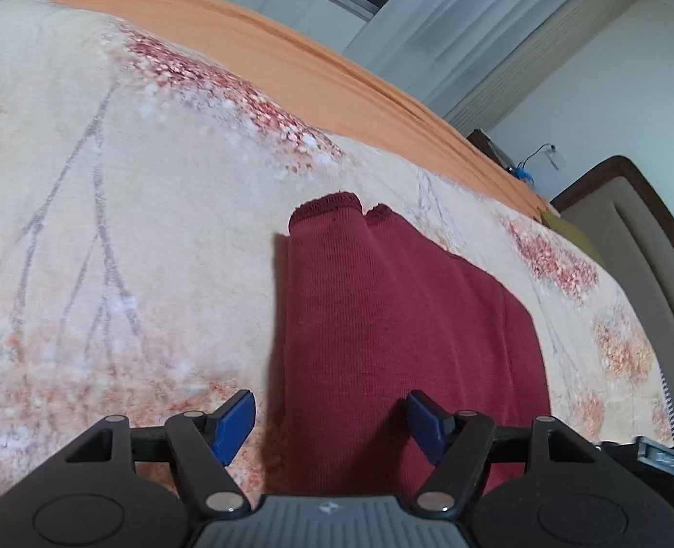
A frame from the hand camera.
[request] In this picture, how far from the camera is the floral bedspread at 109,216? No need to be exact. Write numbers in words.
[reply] Fifteen centimetres.
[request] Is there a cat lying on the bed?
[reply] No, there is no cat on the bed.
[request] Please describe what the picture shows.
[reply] A black gripper with blue-tipped fingers is positioned over a folded dark red piece of fabric on a bed with a cream, red-patterned cover, with an orange cloth, curtains and a headboard in the background.
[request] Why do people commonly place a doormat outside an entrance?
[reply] A doormat allows people to wipe dirt and moisture from their shoes before entering.
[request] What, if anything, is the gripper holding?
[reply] Nothing; its jaws are open.
